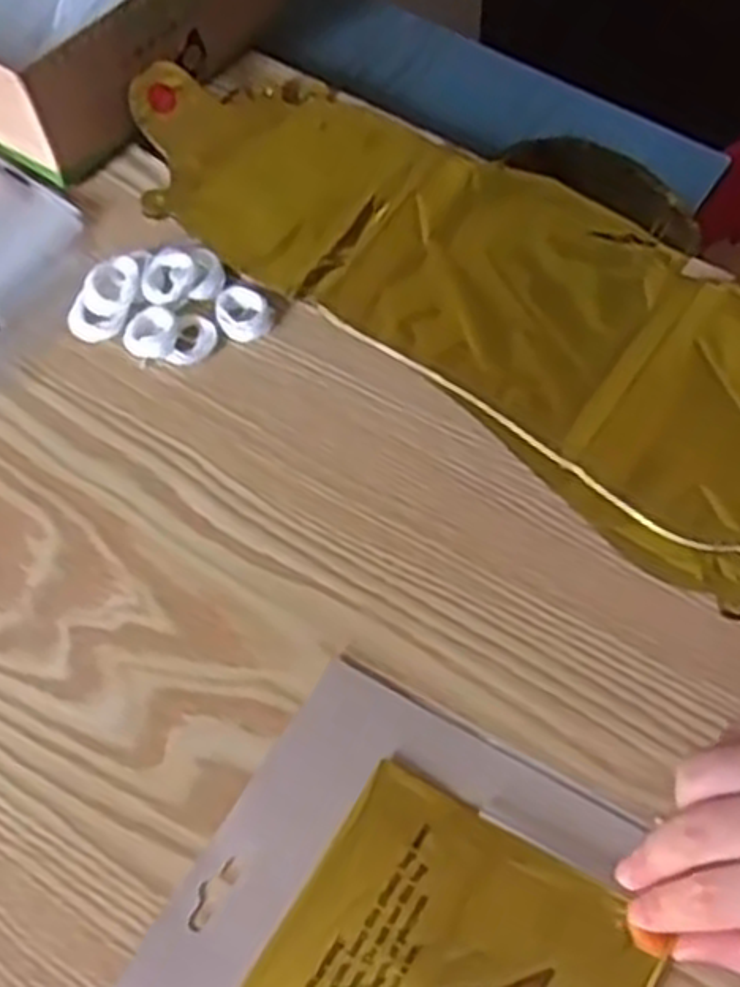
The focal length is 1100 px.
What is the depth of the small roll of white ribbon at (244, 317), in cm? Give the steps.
Opposite edges: (214, 314), (275, 314)
True size ≈ 2.8 cm
Size in the image = 275 - 214 = 61 px
Depth = focal length * true size / size in the image = 1100 * 2.8 / 61 = 50.5 cm
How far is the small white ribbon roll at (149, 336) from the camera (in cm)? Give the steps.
Opposite edges: (122, 333), (176, 333)
True size ≈ 2.5 cm
Size in the image = 176 - 122 = 54 px
Depth = focal length * true size / size in the image = 1100 * 2.5 / 54 = 50.9 cm
